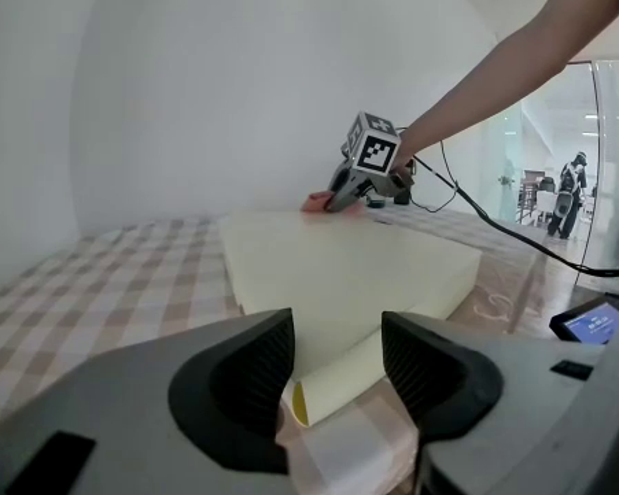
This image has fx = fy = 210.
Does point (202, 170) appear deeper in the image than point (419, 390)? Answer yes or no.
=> Yes.
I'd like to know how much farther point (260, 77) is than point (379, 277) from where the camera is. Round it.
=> 36cm.
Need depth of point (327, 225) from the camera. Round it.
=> 32cm.
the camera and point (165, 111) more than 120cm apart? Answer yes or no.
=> No.
